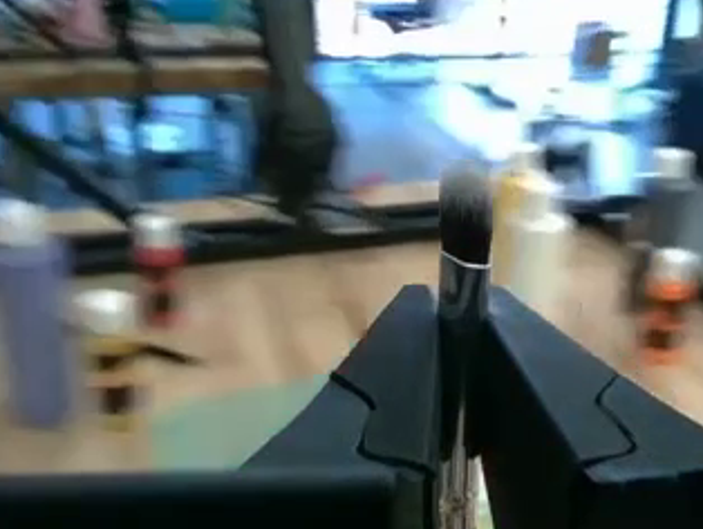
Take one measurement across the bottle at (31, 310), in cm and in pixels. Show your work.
Real size ≈ 16.8 cm
Edge pixels: (9, 199), (54, 426)
Apparent size = √((54 - 9)² + (426 - 199)²) = 231 px
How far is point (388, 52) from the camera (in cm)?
497.0
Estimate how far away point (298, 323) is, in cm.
67.9
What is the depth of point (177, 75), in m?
1.679
